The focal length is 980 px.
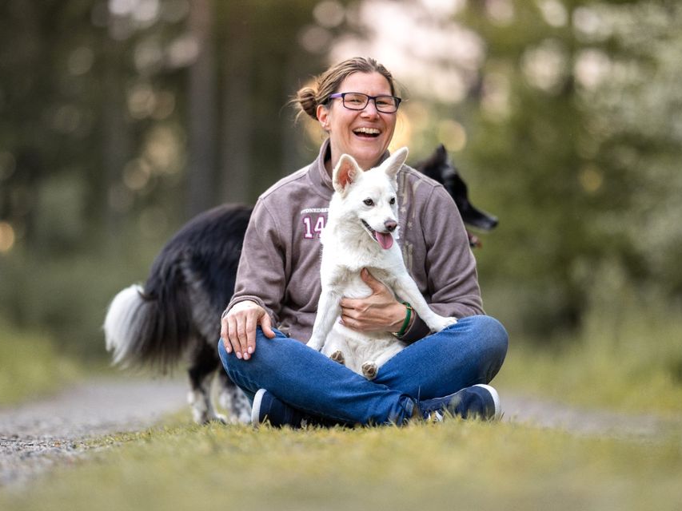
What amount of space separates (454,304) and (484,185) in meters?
10.8

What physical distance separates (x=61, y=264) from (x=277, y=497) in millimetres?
14783

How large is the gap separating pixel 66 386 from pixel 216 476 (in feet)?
28.1

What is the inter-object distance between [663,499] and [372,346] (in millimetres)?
1931

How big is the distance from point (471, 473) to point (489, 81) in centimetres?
1645

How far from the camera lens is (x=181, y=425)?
4.99m

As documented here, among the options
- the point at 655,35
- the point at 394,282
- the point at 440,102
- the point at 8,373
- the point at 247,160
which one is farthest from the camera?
the point at 247,160

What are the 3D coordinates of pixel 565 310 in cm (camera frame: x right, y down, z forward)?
(342, 83, 1494)

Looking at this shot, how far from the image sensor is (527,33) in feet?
49.4

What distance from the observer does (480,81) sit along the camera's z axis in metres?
18.8

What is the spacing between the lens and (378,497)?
262 cm

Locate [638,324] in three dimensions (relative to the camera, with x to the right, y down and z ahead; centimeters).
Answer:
(309, 72, 1021)

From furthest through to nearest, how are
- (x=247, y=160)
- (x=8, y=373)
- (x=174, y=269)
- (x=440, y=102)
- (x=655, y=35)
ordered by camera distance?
(x=247, y=160) → (x=440, y=102) → (x=655, y=35) → (x=8, y=373) → (x=174, y=269)

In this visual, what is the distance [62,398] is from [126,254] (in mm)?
8790

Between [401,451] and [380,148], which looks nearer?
[401,451]

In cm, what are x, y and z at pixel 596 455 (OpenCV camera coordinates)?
(79, 62, 304)

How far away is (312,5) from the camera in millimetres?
24182

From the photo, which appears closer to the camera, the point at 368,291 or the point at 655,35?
the point at 368,291

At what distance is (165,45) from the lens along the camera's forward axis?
81.3 feet

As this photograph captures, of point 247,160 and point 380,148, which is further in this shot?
point 247,160

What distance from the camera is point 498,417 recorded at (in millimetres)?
4096

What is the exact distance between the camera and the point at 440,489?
2680 millimetres

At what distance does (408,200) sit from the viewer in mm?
4577
